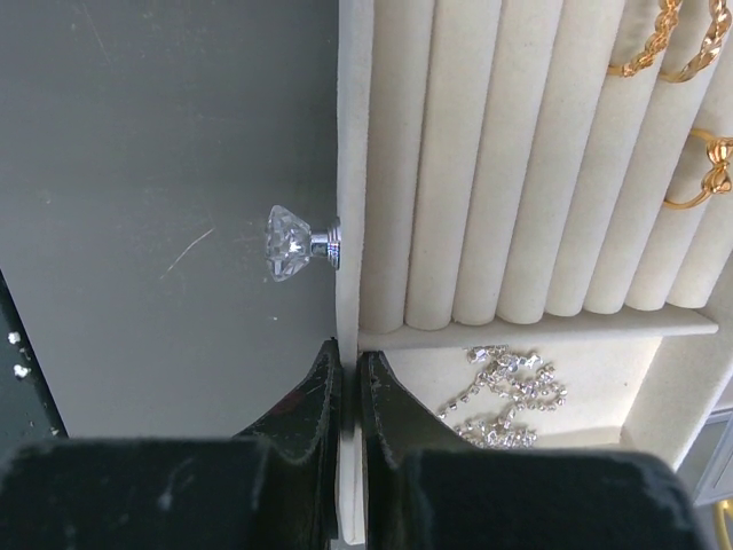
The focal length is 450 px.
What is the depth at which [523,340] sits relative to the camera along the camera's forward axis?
0.582ft

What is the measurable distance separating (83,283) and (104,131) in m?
0.064

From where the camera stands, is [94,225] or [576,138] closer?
[576,138]

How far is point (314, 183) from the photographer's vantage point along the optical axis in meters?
0.183

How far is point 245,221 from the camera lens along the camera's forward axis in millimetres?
184

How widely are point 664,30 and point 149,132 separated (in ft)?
0.564

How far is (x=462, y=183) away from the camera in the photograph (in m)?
0.150

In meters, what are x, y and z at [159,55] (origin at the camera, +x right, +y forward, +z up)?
(-0.069, 0.148, 0.074)

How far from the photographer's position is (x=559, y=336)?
0.178 meters

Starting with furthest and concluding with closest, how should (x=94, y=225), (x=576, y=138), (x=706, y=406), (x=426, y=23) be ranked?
(x=706, y=406) → (x=94, y=225) → (x=576, y=138) → (x=426, y=23)

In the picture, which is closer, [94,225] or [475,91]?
[475,91]

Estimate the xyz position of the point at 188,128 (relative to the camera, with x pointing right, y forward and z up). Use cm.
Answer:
(-6.4, 16.1, 5.4)

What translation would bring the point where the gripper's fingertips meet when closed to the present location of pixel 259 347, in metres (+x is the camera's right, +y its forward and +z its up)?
(-0.049, 0.070, -0.013)

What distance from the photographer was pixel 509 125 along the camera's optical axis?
0.144 metres

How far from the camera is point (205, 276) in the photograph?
193 mm

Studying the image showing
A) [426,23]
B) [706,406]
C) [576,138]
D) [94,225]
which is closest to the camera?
[426,23]

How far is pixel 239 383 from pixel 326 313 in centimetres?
5.9

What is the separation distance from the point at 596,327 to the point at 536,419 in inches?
2.77

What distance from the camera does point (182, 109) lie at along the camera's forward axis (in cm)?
15.8

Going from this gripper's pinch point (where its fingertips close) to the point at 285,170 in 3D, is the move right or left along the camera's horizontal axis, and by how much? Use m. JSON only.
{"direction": "left", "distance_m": 0.028}

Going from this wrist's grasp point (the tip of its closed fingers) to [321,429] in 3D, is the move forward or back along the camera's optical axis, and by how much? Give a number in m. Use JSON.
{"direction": "back", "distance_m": 0.076}

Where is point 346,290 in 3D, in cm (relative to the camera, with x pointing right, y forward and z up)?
(-0.5, 12.2, -0.3)

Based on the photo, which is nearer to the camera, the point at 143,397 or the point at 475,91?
the point at 475,91

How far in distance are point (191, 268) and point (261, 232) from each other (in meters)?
0.034

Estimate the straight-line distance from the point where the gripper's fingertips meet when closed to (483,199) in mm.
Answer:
65

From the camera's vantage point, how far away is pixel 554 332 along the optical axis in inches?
7.01

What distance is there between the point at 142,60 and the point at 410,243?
10.9 centimetres
